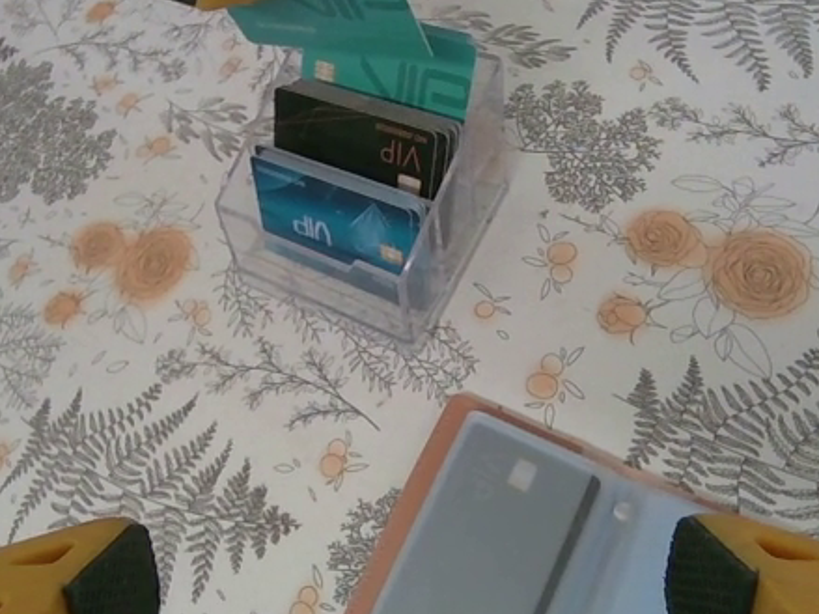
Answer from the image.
Operator: Hey, is the dark grey VIP credit card near (x=467, y=596) within 300 mm of your fingertips right now? Write 1 for yes and 0 for no.
Robot: 1
Operator: How far do I need to slide sideways to line up with the card holder near (x=400, y=305)? I need it in mm. No need to be exact.
Robot: Left 4 mm.
Operator: Looking down the gripper's axis, how far ahead of the tips is the card holder near (x=400, y=305)? I need it in mm. No need to be exact.
Robot: About 202 mm.
